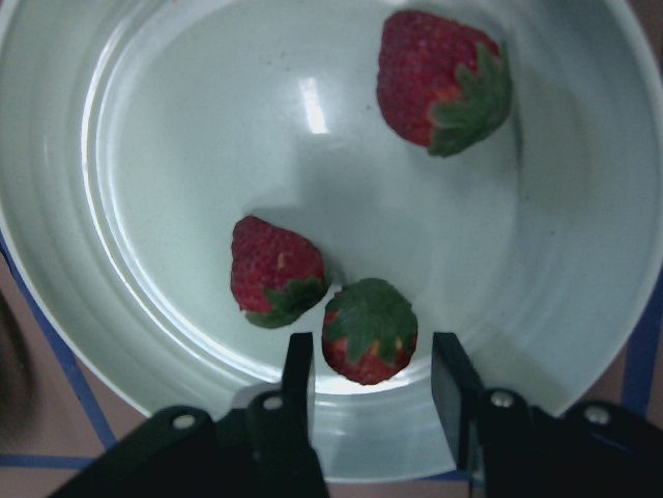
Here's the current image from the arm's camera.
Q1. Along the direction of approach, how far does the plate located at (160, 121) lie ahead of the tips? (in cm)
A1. ~1.1 centimeters

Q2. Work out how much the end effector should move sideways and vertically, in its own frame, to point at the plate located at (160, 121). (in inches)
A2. 2.7 inches to the left and 3.1 inches up

